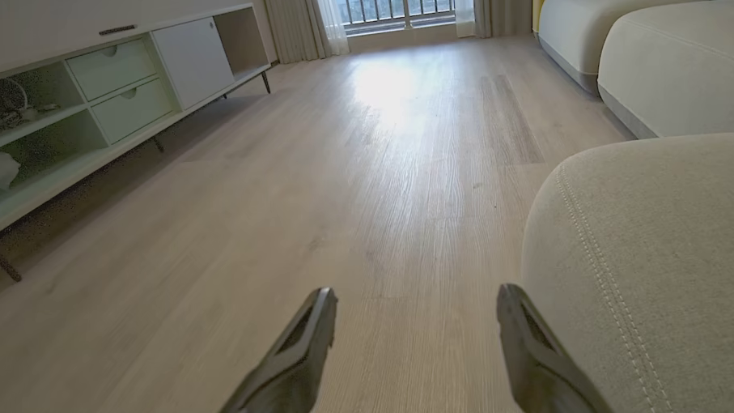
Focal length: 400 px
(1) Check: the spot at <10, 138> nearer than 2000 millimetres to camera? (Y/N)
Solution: Y
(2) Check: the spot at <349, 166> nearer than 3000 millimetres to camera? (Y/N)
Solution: Y
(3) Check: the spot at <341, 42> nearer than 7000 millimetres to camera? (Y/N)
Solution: Y
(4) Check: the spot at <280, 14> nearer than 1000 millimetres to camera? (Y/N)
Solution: N
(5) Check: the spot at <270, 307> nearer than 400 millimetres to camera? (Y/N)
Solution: N
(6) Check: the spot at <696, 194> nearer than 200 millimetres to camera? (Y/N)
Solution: N
